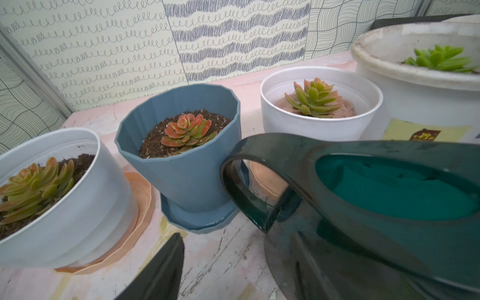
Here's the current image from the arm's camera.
The side-to-side move that centers the gripper on the white pot at pixel (72,234) is 14.8 cm left.
The succulent at pixel (37,185) is located 20.1 cm from the end effector's fingertips.
The range from the camera to the white pot at pixel (72,234) is 15.2 cm.
